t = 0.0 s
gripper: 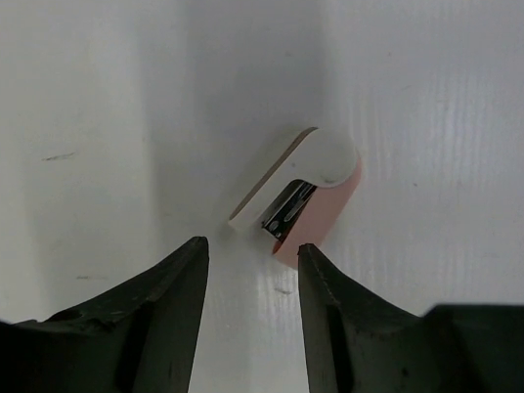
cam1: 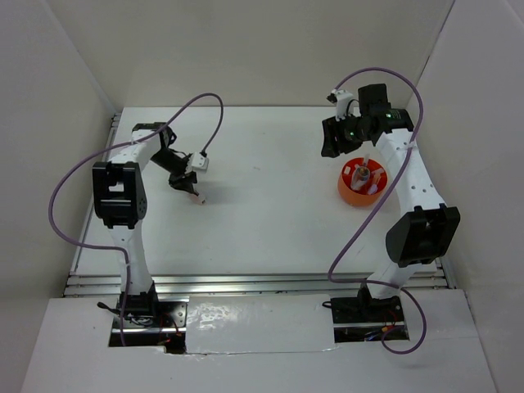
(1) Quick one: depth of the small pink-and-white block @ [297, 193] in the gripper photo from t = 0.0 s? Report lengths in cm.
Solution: 17.4 cm.
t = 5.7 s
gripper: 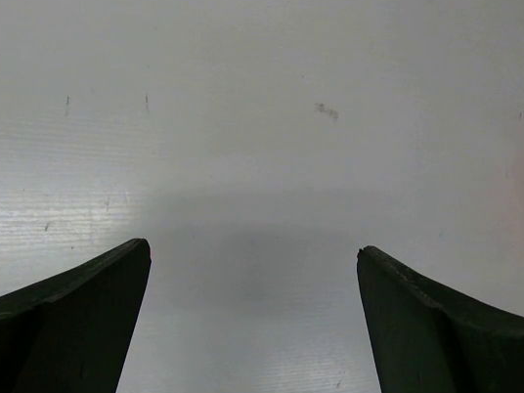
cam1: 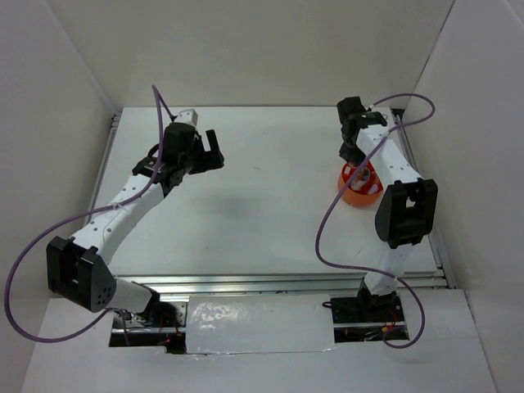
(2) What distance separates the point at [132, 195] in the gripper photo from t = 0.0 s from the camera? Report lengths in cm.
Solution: 19.4 cm.
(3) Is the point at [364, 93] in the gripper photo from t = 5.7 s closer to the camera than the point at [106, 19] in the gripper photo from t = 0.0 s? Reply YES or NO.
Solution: NO.
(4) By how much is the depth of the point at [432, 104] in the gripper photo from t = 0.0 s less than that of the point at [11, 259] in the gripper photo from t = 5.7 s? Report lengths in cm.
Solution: 11.8 cm.
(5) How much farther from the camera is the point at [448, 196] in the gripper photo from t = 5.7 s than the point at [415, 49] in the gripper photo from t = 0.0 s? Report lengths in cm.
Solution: 24.7 cm.
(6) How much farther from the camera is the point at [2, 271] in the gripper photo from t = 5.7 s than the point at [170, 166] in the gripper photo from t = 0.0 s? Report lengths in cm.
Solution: 11.0 cm.
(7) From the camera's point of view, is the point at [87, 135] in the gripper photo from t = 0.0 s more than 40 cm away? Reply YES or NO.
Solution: NO.
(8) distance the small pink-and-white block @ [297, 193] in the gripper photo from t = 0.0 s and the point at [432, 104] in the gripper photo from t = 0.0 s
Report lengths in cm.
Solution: 8.0 cm.
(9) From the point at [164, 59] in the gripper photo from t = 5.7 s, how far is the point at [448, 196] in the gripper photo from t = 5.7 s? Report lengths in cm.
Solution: 33.1 cm.
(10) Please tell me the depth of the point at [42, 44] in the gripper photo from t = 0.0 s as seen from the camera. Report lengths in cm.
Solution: 18.3 cm.
